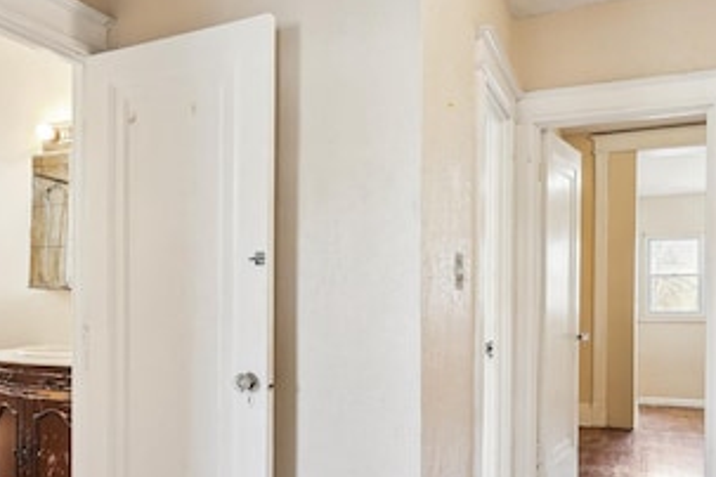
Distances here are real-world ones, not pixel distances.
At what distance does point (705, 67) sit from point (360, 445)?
264cm

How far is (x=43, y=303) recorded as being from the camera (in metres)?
3.66

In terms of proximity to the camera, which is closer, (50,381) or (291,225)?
(291,225)

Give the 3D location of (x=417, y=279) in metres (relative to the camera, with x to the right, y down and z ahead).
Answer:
(0.17, 0.13, 2.19)

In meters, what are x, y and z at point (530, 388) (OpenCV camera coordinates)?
(0.87, 0.79, 3.84)

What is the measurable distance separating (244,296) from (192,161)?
49cm

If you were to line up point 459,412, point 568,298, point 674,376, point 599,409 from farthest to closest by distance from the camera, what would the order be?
point 674,376 > point 599,409 > point 568,298 > point 459,412

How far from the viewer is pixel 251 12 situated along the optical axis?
2.44 meters

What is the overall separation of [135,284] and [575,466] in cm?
321

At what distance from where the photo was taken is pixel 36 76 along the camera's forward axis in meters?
3.76

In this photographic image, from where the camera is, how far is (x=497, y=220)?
3.74 m

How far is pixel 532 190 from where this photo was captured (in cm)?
393

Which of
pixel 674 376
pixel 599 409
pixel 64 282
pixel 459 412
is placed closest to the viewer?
pixel 459 412

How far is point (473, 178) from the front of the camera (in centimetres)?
290

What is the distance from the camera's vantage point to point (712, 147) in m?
3.70

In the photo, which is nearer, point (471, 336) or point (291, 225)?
point (291, 225)

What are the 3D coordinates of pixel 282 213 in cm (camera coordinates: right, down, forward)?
(-26, -8, 235)

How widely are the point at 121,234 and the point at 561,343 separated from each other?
109 inches

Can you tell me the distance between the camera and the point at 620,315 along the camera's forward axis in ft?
22.5

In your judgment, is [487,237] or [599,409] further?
[599,409]

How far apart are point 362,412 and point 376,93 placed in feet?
3.23

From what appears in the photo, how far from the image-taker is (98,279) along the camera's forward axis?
2.47 m

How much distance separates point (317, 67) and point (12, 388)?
1898 millimetres
